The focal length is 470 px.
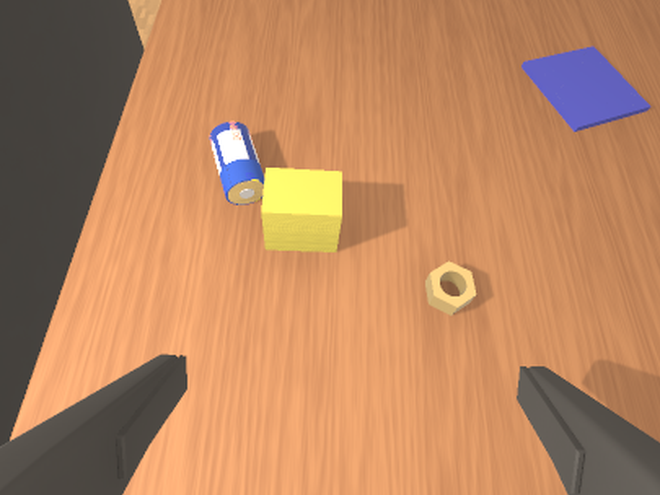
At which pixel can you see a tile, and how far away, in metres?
(584,88), 0.471 metres

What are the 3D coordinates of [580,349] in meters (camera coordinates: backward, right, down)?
(-0.346, 0.187, 0.074)

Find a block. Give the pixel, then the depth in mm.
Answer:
(302, 209), 324 mm

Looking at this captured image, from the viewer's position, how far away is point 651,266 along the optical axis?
0.383 m

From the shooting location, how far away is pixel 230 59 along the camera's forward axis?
0.465 m

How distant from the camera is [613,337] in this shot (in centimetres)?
35.1

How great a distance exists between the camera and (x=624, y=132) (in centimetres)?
45.5

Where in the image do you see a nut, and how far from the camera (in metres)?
[453, 277], 0.358 metres

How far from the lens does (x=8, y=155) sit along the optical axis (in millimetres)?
833

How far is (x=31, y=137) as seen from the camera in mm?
893

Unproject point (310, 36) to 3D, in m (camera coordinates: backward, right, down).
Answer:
(-0.490, -0.020, -0.225)

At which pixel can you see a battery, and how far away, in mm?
[237, 163], 365 mm

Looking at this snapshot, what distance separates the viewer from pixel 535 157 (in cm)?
43.1

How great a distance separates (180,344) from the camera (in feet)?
1.088
